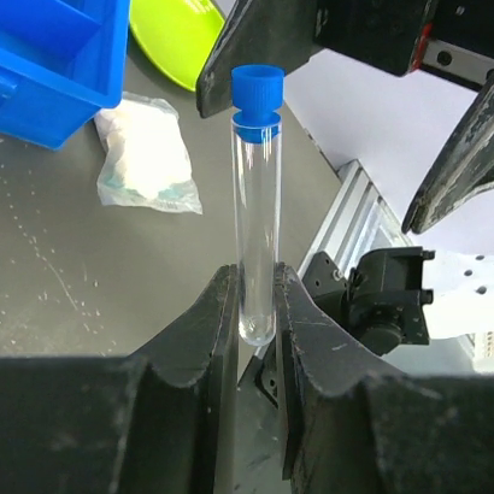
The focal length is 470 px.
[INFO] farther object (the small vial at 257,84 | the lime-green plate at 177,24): The lime-green plate
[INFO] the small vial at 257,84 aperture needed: 1.2cm
